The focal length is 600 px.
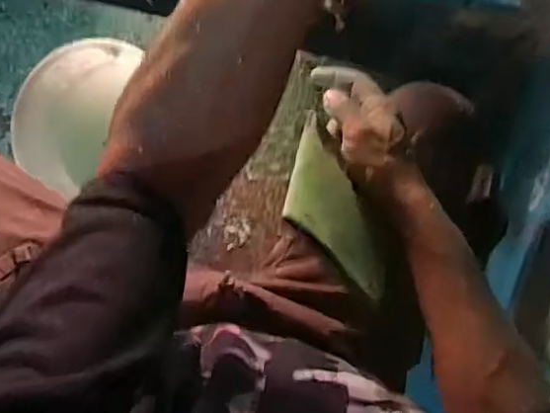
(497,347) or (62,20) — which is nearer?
(497,347)

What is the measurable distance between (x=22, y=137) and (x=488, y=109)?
81.0cm

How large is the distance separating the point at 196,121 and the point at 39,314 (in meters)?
0.120

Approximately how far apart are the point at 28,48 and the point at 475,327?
2.647ft

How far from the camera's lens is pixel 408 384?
2.139 ft

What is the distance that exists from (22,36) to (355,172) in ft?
2.211

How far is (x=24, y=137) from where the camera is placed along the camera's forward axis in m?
0.760

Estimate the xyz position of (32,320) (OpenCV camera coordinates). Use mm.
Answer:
(-113, 53, 279)

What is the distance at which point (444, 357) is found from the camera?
49.7cm

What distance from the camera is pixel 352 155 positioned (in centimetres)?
51.7

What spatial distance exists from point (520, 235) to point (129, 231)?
1.957 feet

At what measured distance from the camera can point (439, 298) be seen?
500 mm

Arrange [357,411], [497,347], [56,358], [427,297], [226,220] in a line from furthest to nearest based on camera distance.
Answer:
1. [226,220]
2. [427,297]
3. [497,347]
4. [357,411]
5. [56,358]

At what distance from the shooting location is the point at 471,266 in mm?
491

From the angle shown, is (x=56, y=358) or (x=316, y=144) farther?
(x=316, y=144)

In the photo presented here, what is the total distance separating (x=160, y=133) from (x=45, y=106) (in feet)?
1.713

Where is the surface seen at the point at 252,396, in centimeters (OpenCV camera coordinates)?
(-1.3, 11.2, 35.5)

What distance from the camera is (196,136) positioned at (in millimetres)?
311

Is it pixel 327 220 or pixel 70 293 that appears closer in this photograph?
pixel 70 293

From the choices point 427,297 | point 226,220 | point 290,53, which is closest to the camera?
point 290,53

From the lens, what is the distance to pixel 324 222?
474 millimetres

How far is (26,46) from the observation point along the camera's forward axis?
0.953 metres

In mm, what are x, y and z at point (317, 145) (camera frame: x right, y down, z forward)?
(35, -50, 495)
